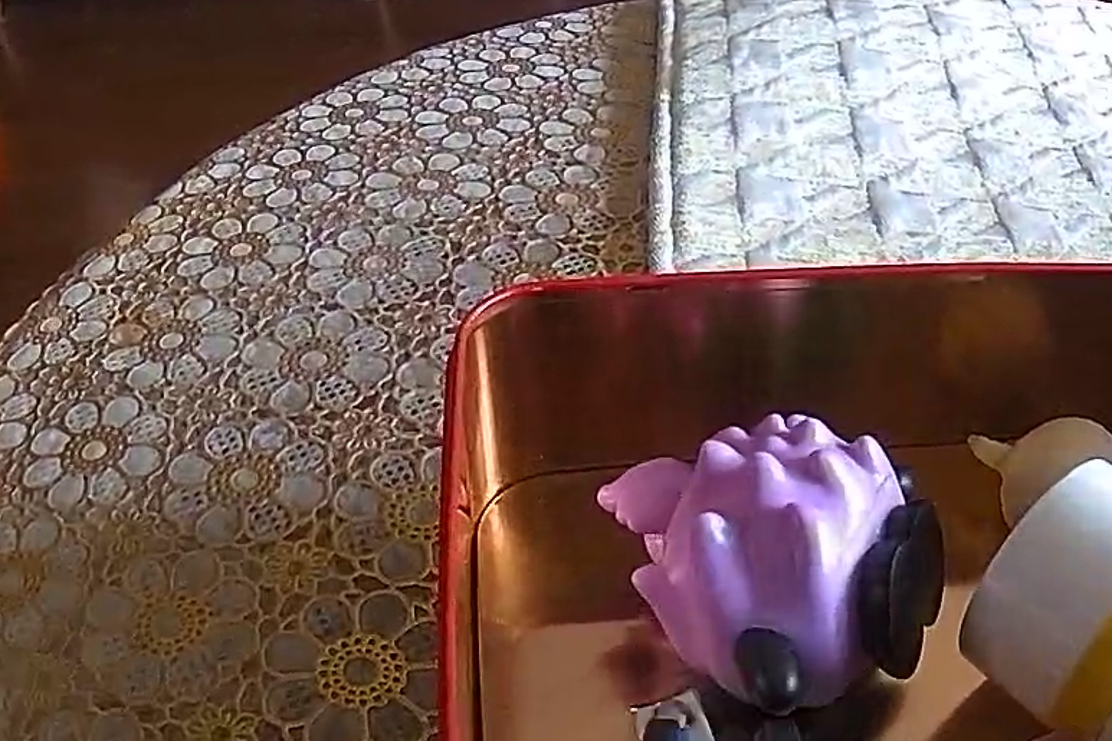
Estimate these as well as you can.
The estimated depth of the purple toy at x=789, y=571 from the camera is 17.2 centimeters.
A grasp on the purple toy at x=789, y=571 requires a jaw opening of about 5.1 centimeters.
